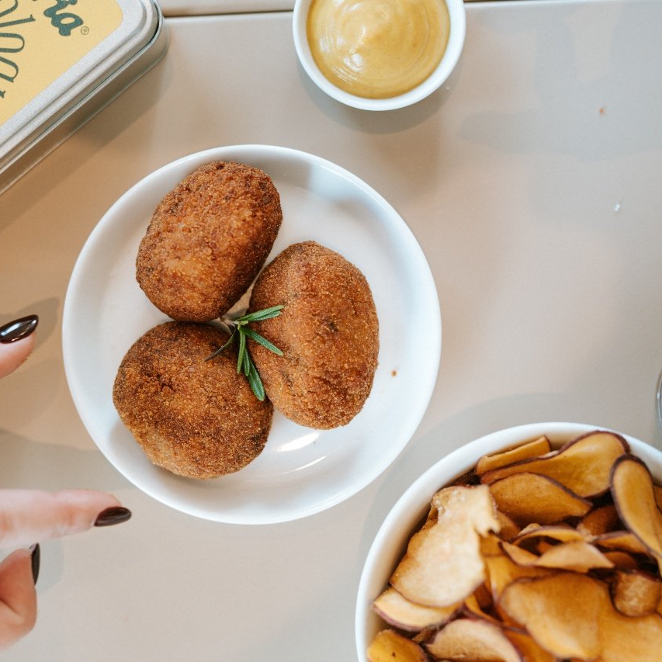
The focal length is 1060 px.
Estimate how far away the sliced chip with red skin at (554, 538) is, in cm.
36.3
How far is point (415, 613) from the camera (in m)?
0.36
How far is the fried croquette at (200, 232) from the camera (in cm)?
39.4
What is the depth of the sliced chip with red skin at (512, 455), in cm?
37.9
